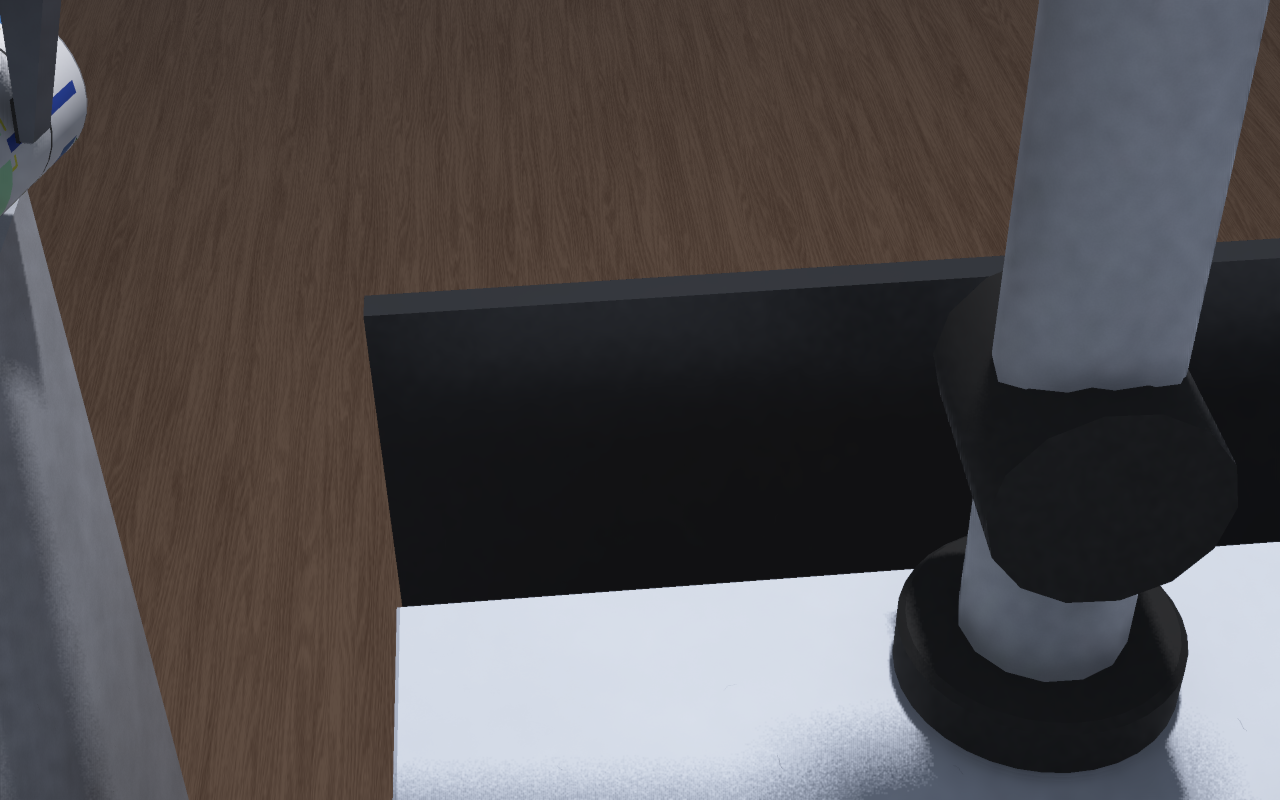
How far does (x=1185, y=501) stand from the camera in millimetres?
753

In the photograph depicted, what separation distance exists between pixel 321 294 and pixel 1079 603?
179.3 centimetres

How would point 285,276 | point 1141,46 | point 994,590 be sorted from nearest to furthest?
point 1141,46 → point 994,590 → point 285,276

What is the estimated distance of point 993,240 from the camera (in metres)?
2.55

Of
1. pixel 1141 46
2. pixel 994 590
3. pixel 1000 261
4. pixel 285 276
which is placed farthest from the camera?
pixel 285 276

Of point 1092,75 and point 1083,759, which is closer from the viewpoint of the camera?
point 1092,75

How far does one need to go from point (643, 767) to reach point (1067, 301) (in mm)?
309

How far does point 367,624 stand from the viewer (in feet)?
6.43

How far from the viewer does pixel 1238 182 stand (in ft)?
8.76

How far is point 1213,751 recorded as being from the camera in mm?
855

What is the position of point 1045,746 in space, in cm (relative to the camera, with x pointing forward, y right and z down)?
(82.9, 19.1, 16.3)

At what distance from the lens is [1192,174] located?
674 millimetres

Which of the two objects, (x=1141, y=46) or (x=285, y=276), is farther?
(x=285, y=276)

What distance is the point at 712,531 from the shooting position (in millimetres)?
1096

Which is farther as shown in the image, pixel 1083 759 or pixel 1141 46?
pixel 1083 759

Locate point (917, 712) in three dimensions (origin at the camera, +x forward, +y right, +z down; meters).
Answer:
(0.871, 0.137, 0.155)

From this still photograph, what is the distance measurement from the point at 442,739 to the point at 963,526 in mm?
400

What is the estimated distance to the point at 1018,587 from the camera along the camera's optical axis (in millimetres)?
816

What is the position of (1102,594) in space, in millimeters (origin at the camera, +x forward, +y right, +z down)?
(785, 206, 87)

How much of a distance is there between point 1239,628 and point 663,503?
0.34 metres

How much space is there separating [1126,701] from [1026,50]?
234.6cm

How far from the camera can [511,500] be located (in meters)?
1.06

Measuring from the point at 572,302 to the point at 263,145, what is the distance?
1.93 meters
